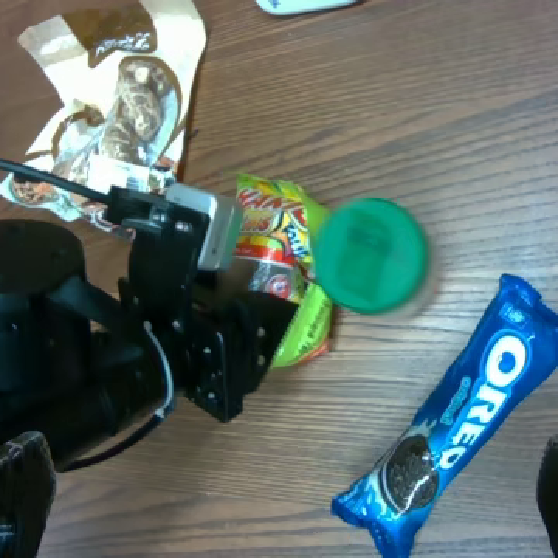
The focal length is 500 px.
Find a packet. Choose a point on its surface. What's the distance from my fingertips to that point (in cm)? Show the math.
Where the fingertips would meet: pixel (292, 460), depth: about 9.5 cm
Packet: pixel (523, 340), depth: about 28.9 cm
Ahead = object depth - fingertip depth = 28.9 - 9.5 = 19.4 cm
Right of the fingertips: about 13.3 cm
Down from the fingertips: about 0.2 cm
Total distance = sqrt(ahead^2 + right^2 + down^2) = sqrt(19.4^2 + 13.3^2 + 0.2^2) = 23.5 cm
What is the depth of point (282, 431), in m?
0.38
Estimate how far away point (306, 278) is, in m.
0.34
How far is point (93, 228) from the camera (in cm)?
46.8
